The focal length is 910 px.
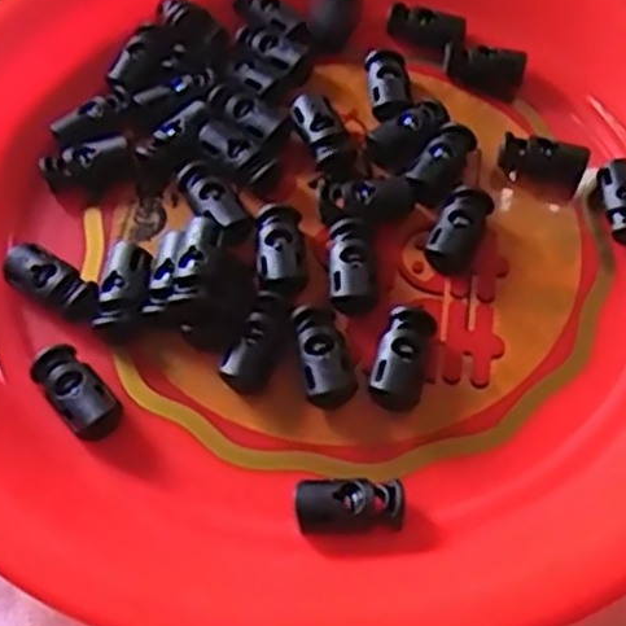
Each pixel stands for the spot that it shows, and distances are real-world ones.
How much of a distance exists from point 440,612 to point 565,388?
0.264 feet

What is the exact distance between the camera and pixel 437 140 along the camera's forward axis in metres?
0.283

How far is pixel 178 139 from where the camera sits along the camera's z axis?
287 millimetres

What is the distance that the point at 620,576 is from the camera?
0.639ft

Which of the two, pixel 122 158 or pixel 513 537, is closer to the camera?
pixel 513 537

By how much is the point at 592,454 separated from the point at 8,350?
6.26 inches

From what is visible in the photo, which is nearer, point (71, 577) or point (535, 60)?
point (71, 577)

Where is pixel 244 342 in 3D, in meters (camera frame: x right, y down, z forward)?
(-0.018, 0.008, 0.243)

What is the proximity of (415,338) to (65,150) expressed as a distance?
0.125 metres

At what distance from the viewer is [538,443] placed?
239mm

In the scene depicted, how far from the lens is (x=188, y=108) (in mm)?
292

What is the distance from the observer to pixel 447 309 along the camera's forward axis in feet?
0.848

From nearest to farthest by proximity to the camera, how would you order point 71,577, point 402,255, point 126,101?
point 71,577
point 402,255
point 126,101

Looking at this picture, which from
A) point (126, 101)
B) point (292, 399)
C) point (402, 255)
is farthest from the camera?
point (126, 101)

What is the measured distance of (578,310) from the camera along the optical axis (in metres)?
0.261

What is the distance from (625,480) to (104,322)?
0.144 m

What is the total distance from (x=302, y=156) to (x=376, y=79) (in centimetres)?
3.7

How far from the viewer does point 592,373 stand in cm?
25.0

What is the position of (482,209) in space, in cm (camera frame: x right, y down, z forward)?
(5.1, -3.1, 27.1)

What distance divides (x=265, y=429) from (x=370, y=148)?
9.9cm

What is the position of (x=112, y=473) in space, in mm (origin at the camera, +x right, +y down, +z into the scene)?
(-52, 42, 236)

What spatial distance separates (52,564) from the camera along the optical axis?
0.207 metres
